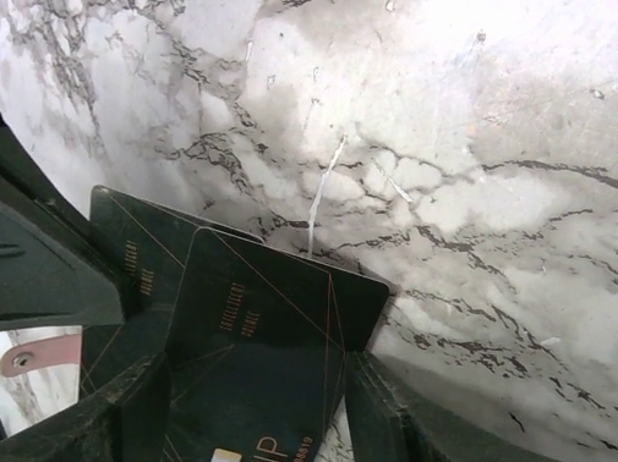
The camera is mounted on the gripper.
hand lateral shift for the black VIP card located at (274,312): 0.4 cm right
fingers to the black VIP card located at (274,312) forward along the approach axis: 1.0 cm
